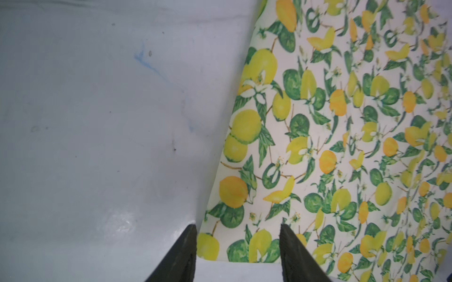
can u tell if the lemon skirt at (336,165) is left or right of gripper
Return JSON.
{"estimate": "right"}
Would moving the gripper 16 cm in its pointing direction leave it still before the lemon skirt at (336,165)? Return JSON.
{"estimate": false}
